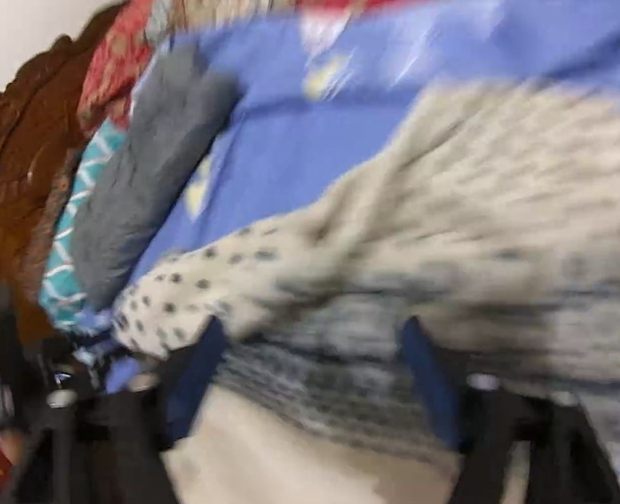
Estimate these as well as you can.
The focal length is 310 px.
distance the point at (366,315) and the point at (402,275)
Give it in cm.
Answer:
3.2 cm
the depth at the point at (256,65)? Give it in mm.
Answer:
360 mm
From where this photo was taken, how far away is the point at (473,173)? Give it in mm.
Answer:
152 mm
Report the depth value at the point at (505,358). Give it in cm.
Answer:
12.2 cm
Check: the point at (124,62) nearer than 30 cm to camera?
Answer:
no
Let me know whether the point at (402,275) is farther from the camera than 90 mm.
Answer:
yes
